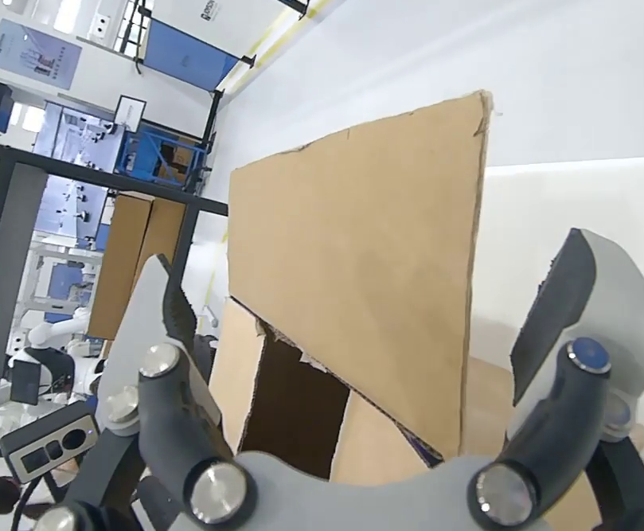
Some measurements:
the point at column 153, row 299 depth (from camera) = 101 millimeters
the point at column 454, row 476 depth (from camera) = 63 millimeters
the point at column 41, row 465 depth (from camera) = 335 millimeters
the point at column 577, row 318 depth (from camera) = 71 millimeters
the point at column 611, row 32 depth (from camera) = 764 millimeters
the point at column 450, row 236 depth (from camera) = 120 millimeters
